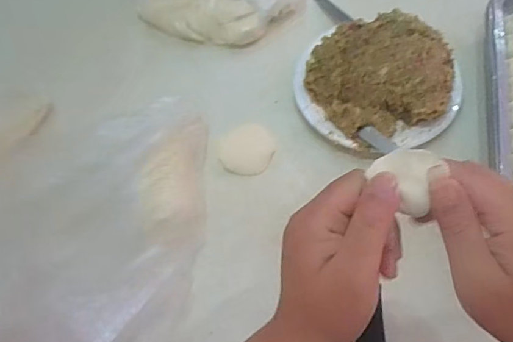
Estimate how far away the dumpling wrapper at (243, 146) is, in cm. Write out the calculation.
Edge pixels: (216, 148), (277, 148)
Actual span ≈ 8.1 cm
Apparent span = 277 - 216 = 61 px
Focal length ≈ 460 px
Depth = focal length · actual span / apparent span = 460 · 8.1 / 61 = 61.1 cm
